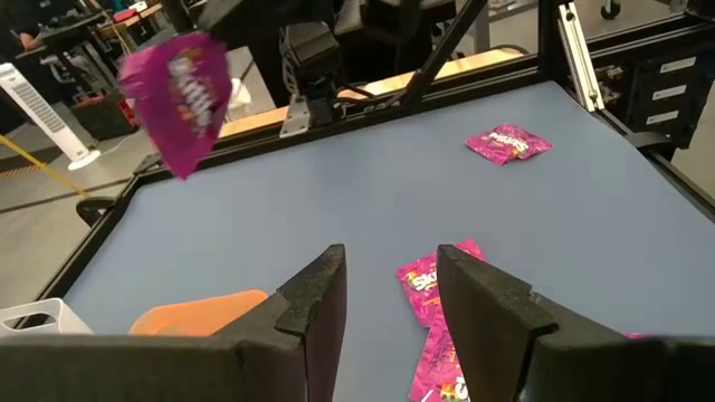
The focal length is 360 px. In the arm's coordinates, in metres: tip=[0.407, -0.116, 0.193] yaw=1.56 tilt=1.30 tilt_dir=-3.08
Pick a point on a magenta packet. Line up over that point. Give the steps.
Magenta packet: at (174, 79)
Where the gripper would land: below the image
Error right in the image ≈ -0.103 m
Error up in the image ≈ 0.123 m
Image right, in the arm's axes = (cos(yaw), sin(yaw)) = (cos(1.56), sin(1.56)) = (0.011, 1.000)
Image up, in the arm's axes = (-sin(yaw), cos(yaw)) = (-1.000, 0.011)
Move = error right × image right + error up × image up = -0.103 × (0.011, 1.000) + 0.123 × (-1.000, 0.011) = (-0.124, -0.102) m
Target = tip + move = (0.407, -0.116) + (-0.124, -0.102) = (0.283, -0.218) m
Length of the move = √((-0.124)² + (-0.102)²) = 0.161 m
Lined up before moving (within 0.02 m)? 0.161 ≥ 0.02, so no
